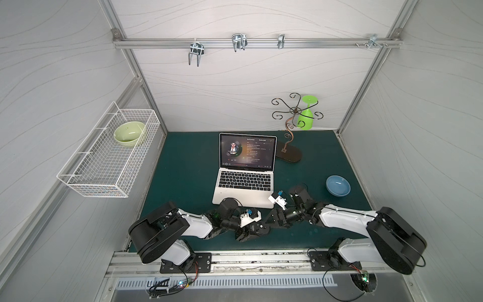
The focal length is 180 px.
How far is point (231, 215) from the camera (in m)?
0.714
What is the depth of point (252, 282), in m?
0.716
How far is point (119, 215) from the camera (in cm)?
82.2
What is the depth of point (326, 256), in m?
0.766
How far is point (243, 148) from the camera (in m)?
0.990
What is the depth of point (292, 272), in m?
0.735
